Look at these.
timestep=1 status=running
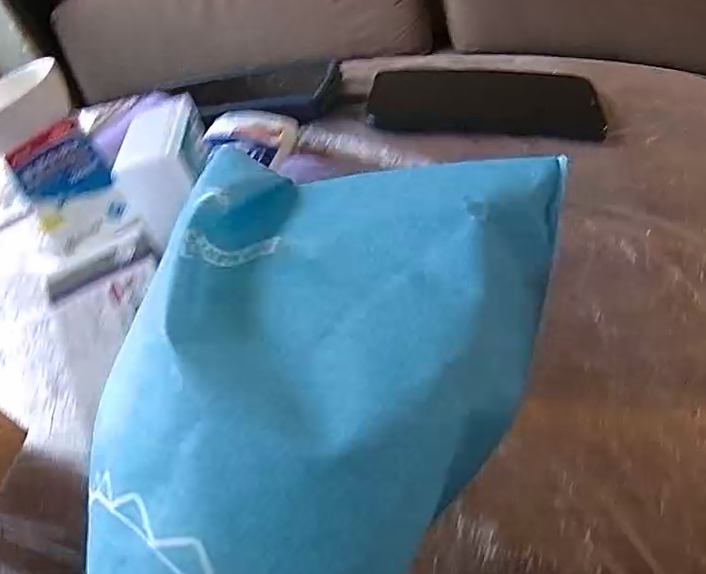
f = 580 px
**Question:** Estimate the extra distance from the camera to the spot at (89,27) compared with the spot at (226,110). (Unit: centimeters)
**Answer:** About 94.4cm.

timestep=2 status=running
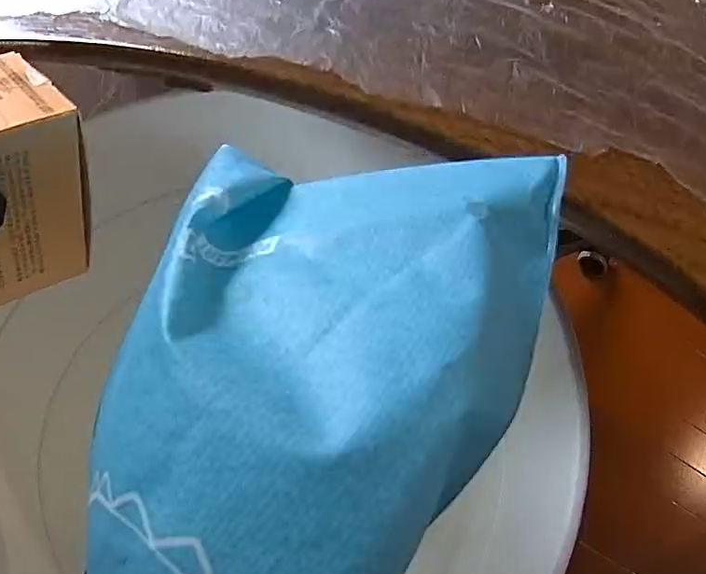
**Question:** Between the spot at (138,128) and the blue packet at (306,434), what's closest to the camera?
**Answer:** The blue packet at (306,434).

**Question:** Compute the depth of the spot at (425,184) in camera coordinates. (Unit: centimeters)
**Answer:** About 8.3cm.

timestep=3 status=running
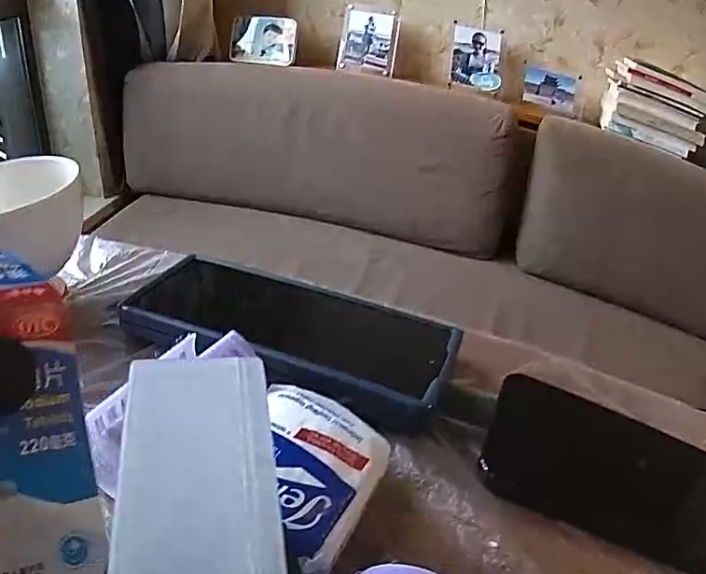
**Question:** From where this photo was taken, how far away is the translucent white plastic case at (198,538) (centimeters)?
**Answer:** About 7.1cm.

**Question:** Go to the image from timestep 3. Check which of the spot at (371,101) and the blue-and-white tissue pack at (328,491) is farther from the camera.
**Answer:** The spot at (371,101).

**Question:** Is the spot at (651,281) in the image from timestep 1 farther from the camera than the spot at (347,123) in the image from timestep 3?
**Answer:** No.

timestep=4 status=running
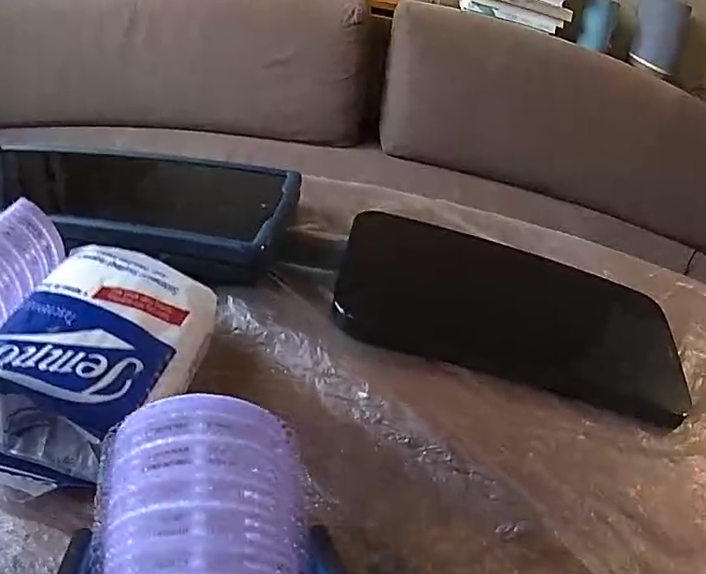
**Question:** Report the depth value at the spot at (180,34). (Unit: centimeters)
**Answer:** About 106.5cm.

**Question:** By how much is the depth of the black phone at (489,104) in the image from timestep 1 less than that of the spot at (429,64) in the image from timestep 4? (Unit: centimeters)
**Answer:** 78.4cm.

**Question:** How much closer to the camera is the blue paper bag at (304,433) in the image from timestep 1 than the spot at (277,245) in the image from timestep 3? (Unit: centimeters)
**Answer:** 113.8cm.

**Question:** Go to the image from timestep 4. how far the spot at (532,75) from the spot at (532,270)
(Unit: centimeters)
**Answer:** About 100.3cm.

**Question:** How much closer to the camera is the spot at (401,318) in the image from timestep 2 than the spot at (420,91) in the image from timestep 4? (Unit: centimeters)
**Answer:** 105.4cm.

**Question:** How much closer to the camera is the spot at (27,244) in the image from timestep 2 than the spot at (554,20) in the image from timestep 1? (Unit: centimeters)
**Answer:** 97.5cm.

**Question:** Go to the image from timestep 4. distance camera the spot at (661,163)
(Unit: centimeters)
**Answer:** About 113.0cm.

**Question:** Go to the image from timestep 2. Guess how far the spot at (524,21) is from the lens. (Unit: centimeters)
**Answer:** About 14.2cm.

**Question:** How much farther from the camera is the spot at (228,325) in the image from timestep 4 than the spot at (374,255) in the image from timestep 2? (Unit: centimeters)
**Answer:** 10.2cm.

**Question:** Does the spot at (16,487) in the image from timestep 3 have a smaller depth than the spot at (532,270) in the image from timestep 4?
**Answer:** Yes.

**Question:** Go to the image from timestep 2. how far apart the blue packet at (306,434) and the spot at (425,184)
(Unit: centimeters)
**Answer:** About 4.0cm.

